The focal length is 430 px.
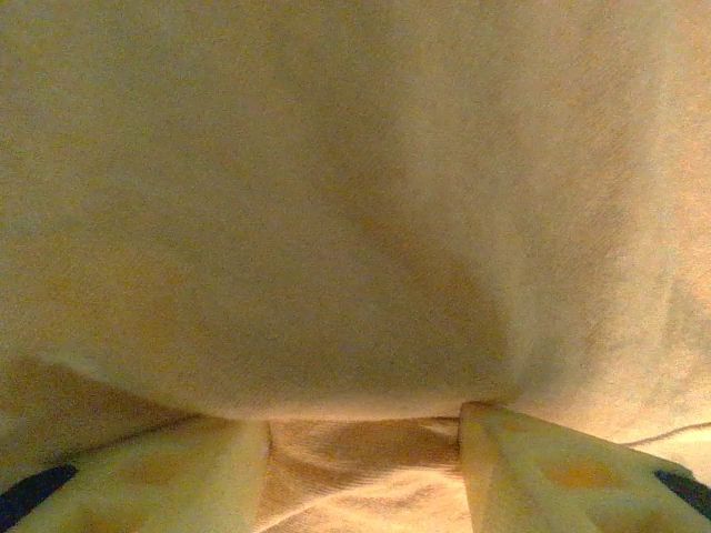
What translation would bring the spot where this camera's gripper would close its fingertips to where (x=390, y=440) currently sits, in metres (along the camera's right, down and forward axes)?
(0.006, 0.004, 0.002)

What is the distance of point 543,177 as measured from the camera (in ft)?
0.256

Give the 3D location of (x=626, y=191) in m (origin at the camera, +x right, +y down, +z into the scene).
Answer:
(0.051, -0.014, 0.081)

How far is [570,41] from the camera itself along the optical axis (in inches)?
2.68

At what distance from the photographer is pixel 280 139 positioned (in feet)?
0.218

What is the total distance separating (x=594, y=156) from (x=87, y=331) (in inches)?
3.66

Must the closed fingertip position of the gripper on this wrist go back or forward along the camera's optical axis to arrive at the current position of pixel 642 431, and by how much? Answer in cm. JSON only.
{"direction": "forward", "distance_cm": 1.9}

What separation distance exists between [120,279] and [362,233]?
0.040 m

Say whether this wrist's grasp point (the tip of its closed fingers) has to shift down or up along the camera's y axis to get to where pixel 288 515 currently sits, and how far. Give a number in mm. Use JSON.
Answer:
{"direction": "down", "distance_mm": 22}

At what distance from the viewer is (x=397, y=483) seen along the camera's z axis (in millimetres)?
99

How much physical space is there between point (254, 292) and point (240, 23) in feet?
0.134

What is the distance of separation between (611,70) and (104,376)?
0.326 feet

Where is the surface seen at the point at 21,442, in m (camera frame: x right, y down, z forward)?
(-0.058, 0.031, 0.075)

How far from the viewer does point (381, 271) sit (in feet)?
0.255

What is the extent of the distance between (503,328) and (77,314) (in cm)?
7.7

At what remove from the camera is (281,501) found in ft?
0.313

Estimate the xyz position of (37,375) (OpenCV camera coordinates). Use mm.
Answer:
(-52, 18, 70)

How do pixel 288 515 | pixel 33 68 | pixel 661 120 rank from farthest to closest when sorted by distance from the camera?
pixel 288 515
pixel 661 120
pixel 33 68

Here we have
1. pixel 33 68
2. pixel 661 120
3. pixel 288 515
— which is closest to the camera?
pixel 33 68

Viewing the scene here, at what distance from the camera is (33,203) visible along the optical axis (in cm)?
6.3

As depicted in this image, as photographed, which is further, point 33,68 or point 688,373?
point 688,373

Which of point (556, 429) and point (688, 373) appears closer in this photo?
point (556, 429)

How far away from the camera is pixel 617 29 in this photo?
6.8cm

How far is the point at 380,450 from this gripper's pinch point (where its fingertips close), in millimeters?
8

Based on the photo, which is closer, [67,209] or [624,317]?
[67,209]

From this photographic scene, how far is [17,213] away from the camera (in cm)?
6.3

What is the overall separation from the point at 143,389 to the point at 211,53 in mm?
56
